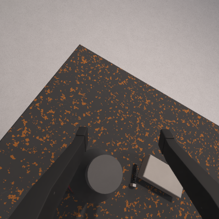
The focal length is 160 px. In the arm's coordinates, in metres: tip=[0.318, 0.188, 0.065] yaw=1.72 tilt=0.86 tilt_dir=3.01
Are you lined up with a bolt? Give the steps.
Bolt: at (134, 176)
Spot straight below the gripper: (97, 152)
Error right in the image ≈ 0.063 m
Error up in the image ≈ -0.034 m
Image right, in the arm's axes = (cos(yaw), sin(yaw)) = (cos(1.72), sin(1.72)) = (-0.149, 0.989)
Image up, in the arm's axes = (-sin(yaw), cos(yaw)) = (-0.989, -0.149)
Move = error right · image right + error up · image up = 0.063 · (-0.149, 0.989) + (-0.034) · (-0.989, -0.149) = (0.024, 0.067) m
Goal = tip + move = (0.318, 0.188) + (0.024, 0.067) = (0.342, 0.255) m
Length of the move = √(0.024² + 0.067²) = 0.071 m
Lined up (within 0.02 m)? 0.071 ≥ 0.02, so no
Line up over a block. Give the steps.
Block: at (160, 176)
Spot straight below the gripper: (97, 152)
Error right in the image ≈ 0.102 m
Error up in the image ≈ -0.033 m
Image right, in the arm's axes = (cos(yaw), sin(yaw)) = (cos(1.72), sin(1.72)) = (-0.149, 0.989)
Image up, in the arm's axes = (-sin(yaw), cos(yaw)) = (-0.989, -0.149)
Move = error right · image right + error up · image up = 0.102 · (-0.149, 0.989) + (-0.033) · (-0.989, -0.149) = (0.017, 0.106) m
Goal = tip + move = (0.318, 0.188) + (0.017, 0.106) = (0.335, 0.294) m
Length of the move = √(0.017² + 0.106²) = 0.107 m
Lined up to begin with (within 0.02 m)? 0.107 ≥ 0.02, so no
